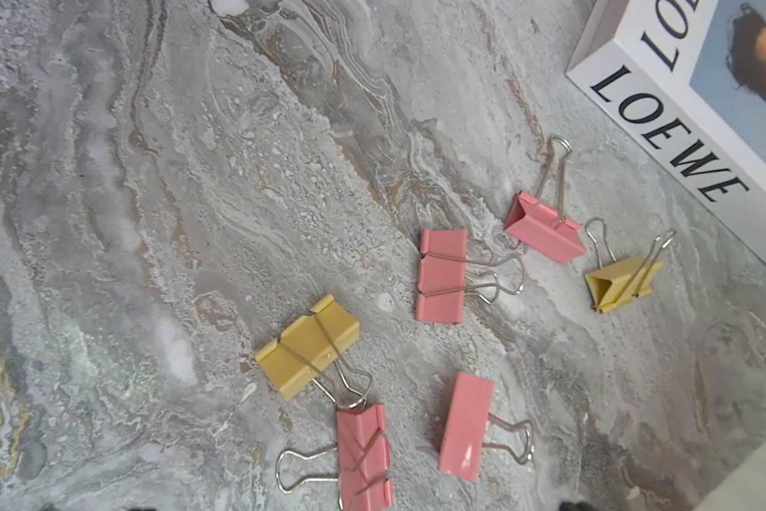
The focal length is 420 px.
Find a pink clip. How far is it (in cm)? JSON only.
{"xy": [365, 454], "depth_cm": 20.2}
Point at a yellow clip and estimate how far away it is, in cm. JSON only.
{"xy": [315, 340], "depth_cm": 20.9}
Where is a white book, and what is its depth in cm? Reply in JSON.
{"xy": [713, 63], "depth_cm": 29.1}
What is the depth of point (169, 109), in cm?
21.3
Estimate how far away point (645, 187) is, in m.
0.32
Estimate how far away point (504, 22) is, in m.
0.29
